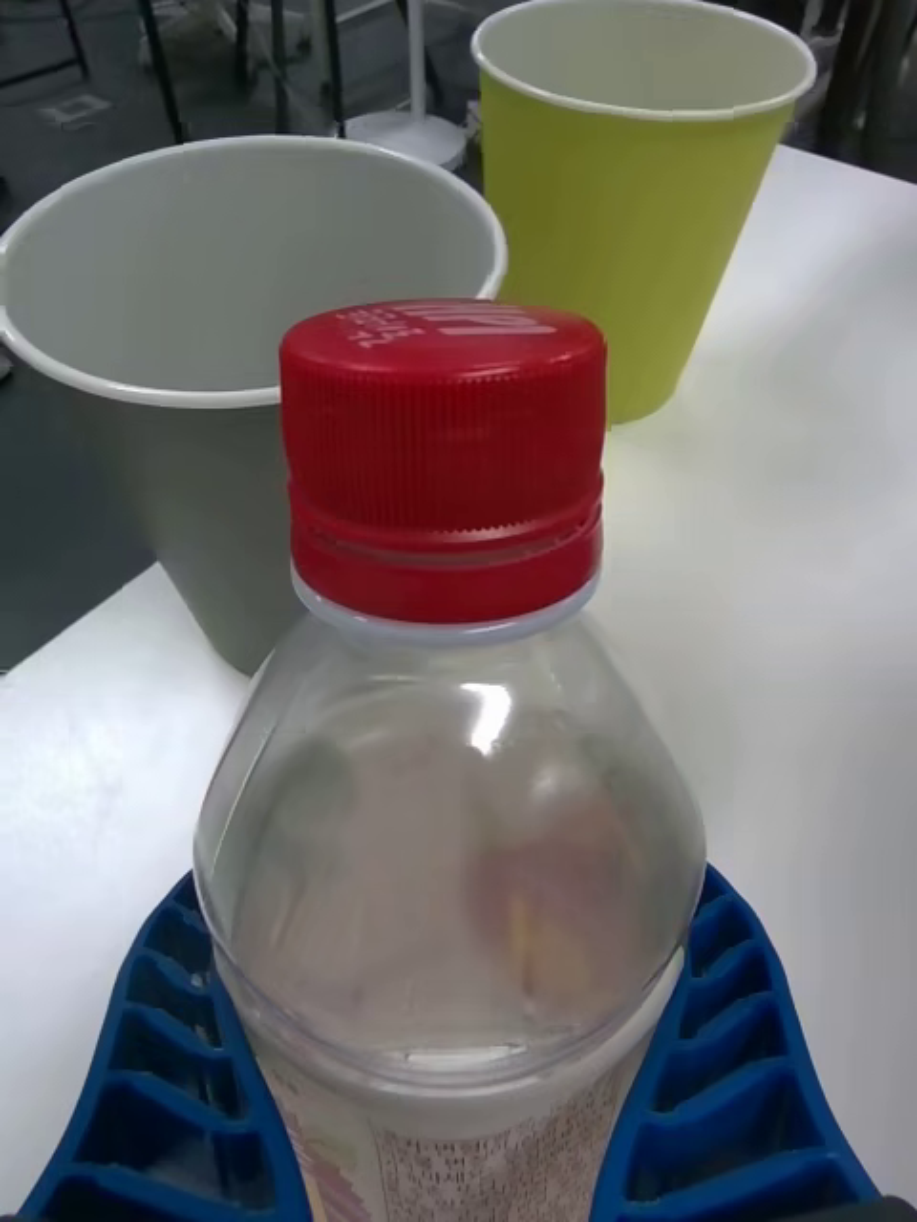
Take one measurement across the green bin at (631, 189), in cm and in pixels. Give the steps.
Actual size ≈ 18.2 cm
Opposite edges: (481, 129), (735, 243)
Size in the image = √((735 - 481)² + (243 - 129)²) = 278 px
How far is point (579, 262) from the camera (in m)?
0.479
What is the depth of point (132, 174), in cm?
34.9
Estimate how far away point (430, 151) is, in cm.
241.5
